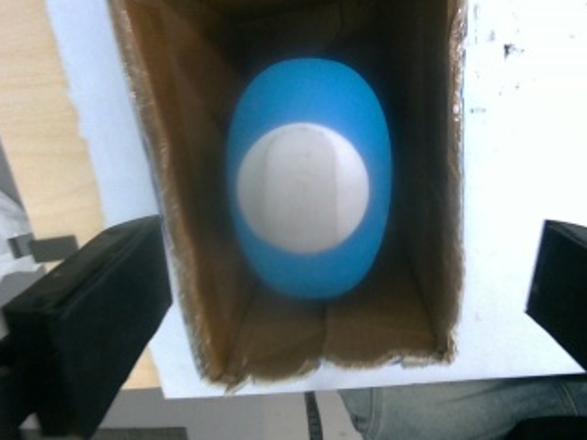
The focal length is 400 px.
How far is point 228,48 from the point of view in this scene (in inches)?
8.86

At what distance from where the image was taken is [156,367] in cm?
36.0

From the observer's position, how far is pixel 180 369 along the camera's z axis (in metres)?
0.358

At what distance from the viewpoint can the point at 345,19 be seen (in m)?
0.258

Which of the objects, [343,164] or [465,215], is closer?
[343,164]

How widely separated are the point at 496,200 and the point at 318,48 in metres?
0.166

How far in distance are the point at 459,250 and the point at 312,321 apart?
0.071 m

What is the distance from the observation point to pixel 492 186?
0.918 ft

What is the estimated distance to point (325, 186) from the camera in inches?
4.55

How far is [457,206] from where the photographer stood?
124 millimetres

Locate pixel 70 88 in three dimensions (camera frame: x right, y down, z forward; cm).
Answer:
(-16.4, -9.7, 29.8)

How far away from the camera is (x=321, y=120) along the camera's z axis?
0.114m

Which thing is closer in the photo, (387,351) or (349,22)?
(387,351)

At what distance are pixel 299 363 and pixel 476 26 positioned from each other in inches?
9.31

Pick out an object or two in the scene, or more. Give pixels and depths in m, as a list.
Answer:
- blue bottle (309, 208): 0.118 m

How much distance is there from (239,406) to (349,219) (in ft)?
3.746

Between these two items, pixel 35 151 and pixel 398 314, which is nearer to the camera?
pixel 398 314

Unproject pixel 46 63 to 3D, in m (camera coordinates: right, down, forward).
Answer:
(-0.183, -0.117, 0.301)
